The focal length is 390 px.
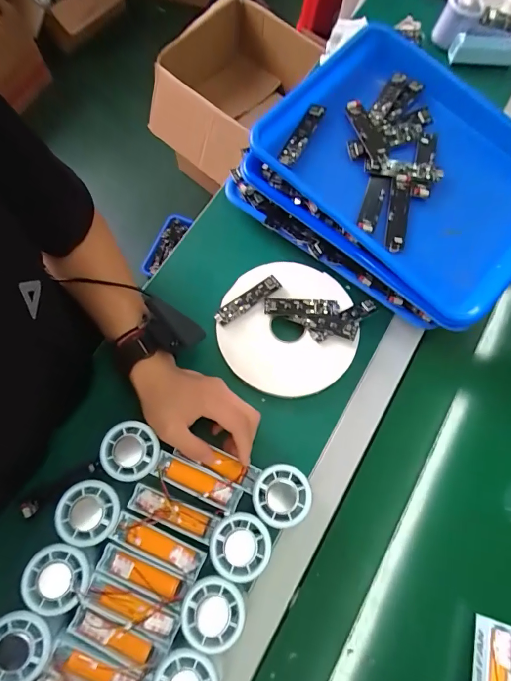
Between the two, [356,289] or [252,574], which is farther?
[356,289]

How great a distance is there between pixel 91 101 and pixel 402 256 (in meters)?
1.42

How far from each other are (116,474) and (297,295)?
28.6cm

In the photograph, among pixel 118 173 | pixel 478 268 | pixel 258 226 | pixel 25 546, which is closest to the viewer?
pixel 25 546

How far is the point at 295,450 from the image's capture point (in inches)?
18.50

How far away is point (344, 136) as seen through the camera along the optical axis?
1.518 ft

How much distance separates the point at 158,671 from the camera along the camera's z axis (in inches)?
13.31

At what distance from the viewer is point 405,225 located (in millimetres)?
440

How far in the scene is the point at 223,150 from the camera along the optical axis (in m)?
1.00

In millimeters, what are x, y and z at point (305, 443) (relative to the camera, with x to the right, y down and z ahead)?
(61, 125, 470)

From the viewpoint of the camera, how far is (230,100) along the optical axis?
1188mm

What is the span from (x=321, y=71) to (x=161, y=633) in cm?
65.0

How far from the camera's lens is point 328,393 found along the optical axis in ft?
1.54

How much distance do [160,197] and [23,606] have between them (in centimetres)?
129.8

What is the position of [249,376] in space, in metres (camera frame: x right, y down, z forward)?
(-0.007, 0.043, 0.462)

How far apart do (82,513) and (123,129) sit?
1.37 m

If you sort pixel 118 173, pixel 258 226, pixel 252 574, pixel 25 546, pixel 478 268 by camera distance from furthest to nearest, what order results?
pixel 118 173, pixel 258 226, pixel 478 268, pixel 25 546, pixel 252 574

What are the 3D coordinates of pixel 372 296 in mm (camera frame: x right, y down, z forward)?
(145, -54, 481)

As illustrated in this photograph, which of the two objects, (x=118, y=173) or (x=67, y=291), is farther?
(x=118, y=173)

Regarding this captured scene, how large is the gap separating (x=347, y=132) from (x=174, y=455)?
1.389ft

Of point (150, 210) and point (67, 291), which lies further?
point (150, 210)

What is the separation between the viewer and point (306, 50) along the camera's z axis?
1.00m

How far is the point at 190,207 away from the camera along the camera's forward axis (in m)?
1.36
